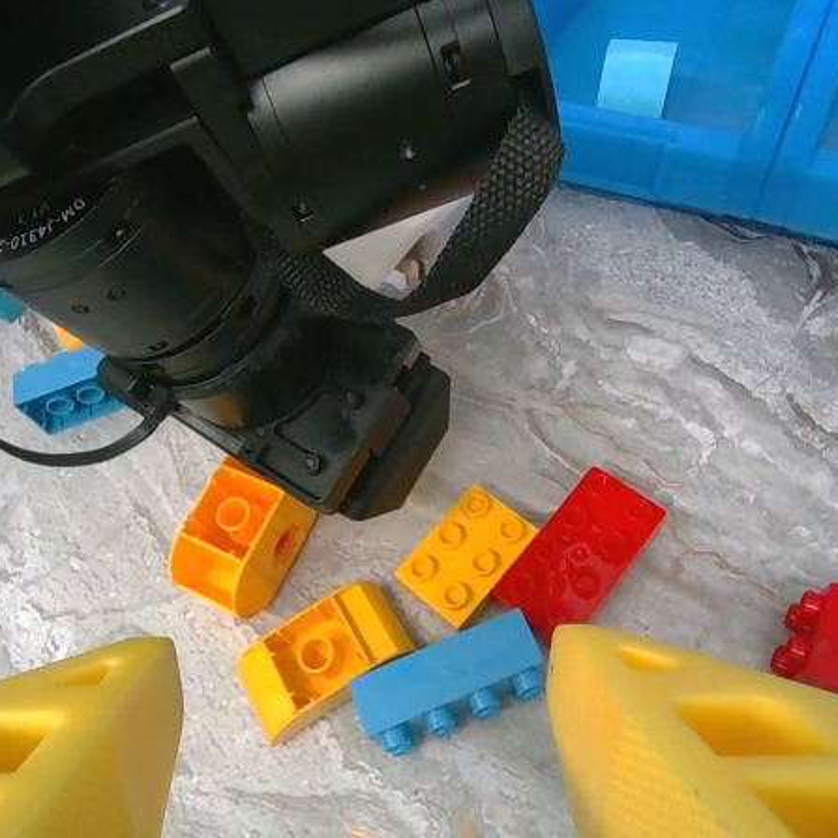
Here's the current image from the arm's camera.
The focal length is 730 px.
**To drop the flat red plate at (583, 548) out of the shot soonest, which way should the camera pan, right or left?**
Left.

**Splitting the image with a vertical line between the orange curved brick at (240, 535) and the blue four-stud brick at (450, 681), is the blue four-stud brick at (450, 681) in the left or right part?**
Right.

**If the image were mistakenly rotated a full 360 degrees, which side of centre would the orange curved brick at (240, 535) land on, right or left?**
Left.

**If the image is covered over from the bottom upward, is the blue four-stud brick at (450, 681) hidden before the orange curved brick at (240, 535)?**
Yes.

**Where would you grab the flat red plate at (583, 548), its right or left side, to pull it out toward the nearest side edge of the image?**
Right.

